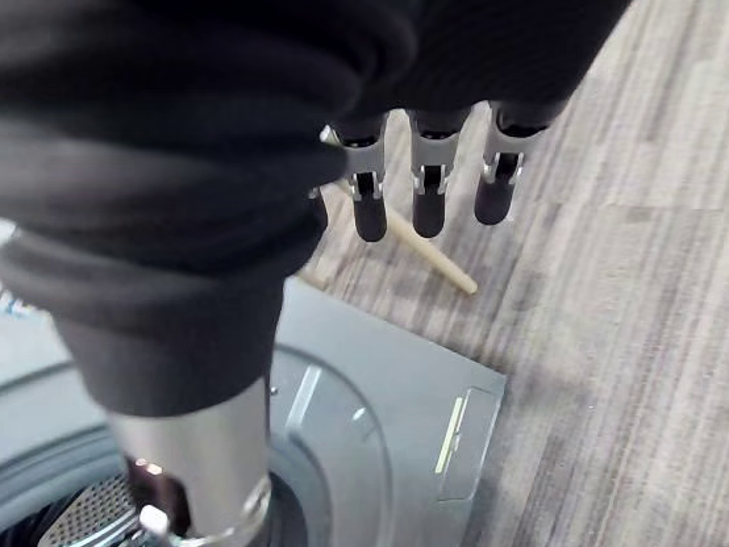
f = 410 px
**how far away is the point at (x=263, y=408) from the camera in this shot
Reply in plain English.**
The point at (x=263, y=408) lies at roughly 3.0 inches from the camera.

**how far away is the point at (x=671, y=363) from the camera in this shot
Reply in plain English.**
The point at (x=671, y=363) lies at roughly 18.6 inches from the camera.

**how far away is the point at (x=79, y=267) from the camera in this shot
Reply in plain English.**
The point at (x=79, y=267) lies at roughly 2.1 inches from the camera.

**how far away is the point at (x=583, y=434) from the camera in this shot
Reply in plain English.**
The point at (x=583, y=434) lies at roughly 19.2 inches from the camera.

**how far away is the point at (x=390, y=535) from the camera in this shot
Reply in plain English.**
The point at (x=390, y=535) lies at roughly 15.8 inches from the camera.

